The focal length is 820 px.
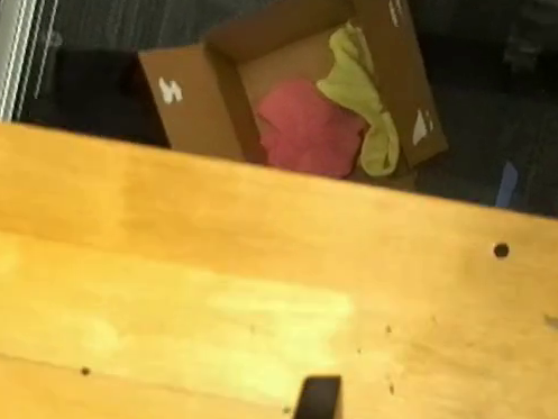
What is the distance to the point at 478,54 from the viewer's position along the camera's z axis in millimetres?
1376

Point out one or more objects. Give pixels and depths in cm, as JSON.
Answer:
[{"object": "cardboard box", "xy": [183, 97], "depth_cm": 129.1}]

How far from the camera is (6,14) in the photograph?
1.48 meters

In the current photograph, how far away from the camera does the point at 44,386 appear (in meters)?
0.54

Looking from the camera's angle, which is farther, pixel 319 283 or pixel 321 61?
pixel 321 61

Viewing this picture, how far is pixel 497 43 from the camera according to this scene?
1366mm

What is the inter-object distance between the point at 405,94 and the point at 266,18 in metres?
0.24

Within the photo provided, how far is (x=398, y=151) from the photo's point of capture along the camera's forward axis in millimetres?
1326

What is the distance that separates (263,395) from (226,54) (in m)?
0.95

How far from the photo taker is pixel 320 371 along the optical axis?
0.50 m

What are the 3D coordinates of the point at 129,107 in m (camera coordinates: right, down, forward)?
(-0.247, -0.170, 1.489)

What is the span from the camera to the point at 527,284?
0.47 metres

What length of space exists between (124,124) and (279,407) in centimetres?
105.5

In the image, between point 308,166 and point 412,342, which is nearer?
point 412,342

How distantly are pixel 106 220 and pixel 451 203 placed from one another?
21.2 centimetres

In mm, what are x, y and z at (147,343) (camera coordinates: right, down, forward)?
(-80, 83, 523)

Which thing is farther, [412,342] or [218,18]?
[218,18]

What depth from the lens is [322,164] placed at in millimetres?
1395
